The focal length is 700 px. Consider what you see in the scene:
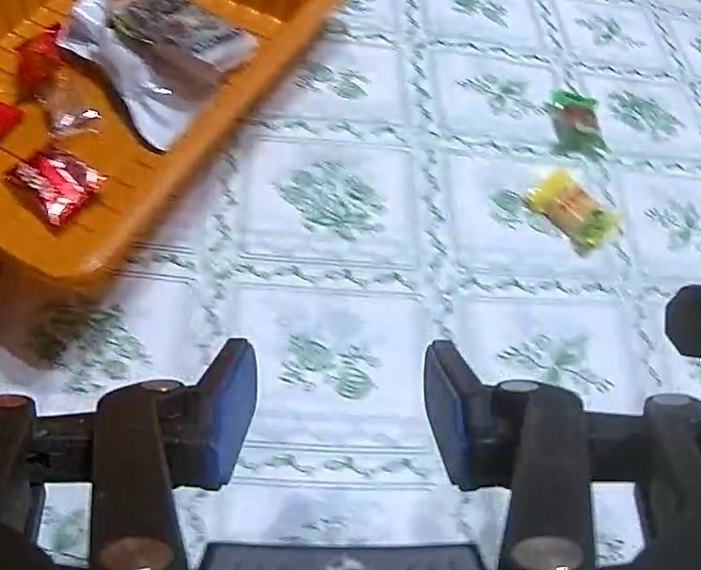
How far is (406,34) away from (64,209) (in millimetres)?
237

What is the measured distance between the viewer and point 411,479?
0.882 feet

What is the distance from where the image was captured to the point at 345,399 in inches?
11.15

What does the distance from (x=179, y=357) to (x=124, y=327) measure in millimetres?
27

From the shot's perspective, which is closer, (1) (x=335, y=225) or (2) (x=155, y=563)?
(2) (x=155, y=563)

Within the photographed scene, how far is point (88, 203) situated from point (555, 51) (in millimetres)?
308

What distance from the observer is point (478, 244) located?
1.098ft

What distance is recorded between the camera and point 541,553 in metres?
0.065

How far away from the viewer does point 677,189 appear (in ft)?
1.233

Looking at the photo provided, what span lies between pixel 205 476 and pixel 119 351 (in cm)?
19.5

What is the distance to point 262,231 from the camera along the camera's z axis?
0.321 m

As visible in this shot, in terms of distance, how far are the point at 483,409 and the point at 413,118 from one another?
0.936 ft

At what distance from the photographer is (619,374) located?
306 mm

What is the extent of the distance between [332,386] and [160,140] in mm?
148

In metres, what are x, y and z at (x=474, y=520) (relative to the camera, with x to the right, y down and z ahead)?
(0.048, 0.093, 0.262)

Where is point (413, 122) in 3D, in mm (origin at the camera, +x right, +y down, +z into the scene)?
(34, -87, 369)

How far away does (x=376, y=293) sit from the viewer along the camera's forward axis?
1.026ft

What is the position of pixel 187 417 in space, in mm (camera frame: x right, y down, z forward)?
(-24, 20, 100)

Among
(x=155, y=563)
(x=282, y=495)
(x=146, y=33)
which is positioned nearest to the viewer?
(x=155, y=563)

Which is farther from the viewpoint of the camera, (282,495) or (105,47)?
(105,47)

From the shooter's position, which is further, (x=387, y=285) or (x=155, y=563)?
(x=387, y=285)

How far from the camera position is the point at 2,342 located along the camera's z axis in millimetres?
270

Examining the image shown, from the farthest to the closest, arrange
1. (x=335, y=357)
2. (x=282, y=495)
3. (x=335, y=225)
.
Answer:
(x=335, y=225) → (x=335, y=357) → (x=282, y=495)
